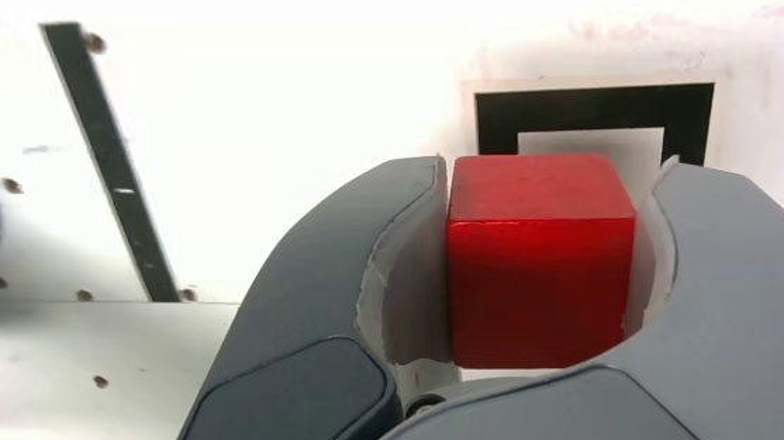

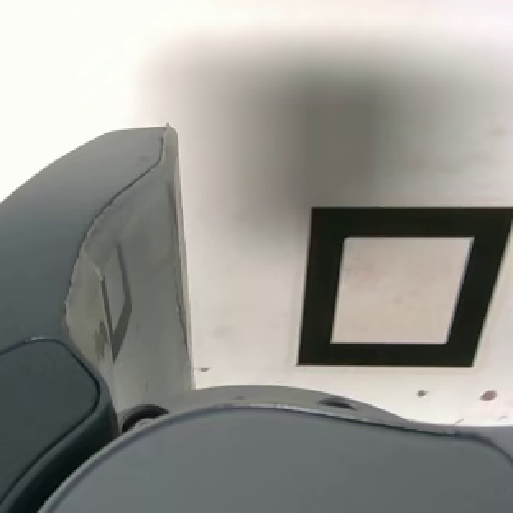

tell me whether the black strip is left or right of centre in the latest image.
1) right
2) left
1)
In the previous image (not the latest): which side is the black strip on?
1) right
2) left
2)
